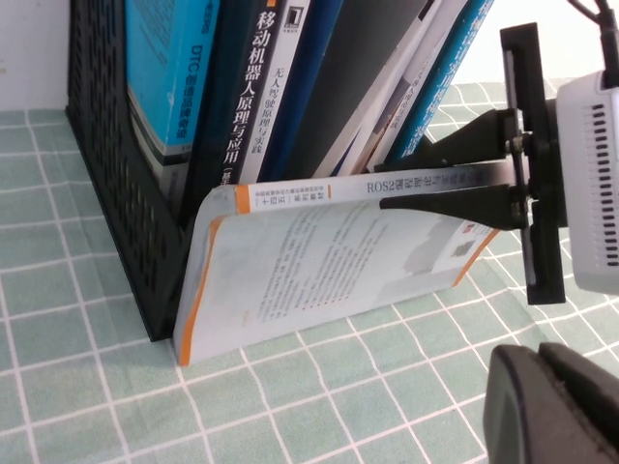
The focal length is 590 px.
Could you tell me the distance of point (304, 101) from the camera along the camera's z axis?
1.131 ft

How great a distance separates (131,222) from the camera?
1.433 ft

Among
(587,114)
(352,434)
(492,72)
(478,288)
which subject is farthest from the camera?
(492,72)

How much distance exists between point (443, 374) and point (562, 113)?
25.7 cm

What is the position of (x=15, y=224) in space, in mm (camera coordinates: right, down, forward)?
(-230, -11, 461)

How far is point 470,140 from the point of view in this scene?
35.4 cm

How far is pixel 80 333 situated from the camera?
0.416 metres

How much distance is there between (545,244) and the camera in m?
0.339

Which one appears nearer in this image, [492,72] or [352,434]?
[352,434]

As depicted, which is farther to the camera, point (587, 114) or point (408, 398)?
point (408, 398)

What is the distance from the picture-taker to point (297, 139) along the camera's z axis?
0.385 metres

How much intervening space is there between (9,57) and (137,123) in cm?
19.4

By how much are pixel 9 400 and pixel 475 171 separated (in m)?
0.323

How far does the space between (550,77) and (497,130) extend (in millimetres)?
721

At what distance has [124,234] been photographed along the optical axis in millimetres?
457

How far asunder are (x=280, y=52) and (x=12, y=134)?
33.2 centimetres

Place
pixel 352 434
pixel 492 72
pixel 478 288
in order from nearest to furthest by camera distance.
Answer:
pixel 352 434 < pixel 478 288 < pixel 492 72

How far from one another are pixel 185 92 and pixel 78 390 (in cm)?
20.7

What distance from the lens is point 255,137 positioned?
34.6 cm

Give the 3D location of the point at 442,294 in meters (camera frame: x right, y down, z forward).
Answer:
(0.122, 0.053, 0.555)

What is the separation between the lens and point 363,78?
0.358 meters

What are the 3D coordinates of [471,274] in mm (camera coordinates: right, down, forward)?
(158, 36, 588)
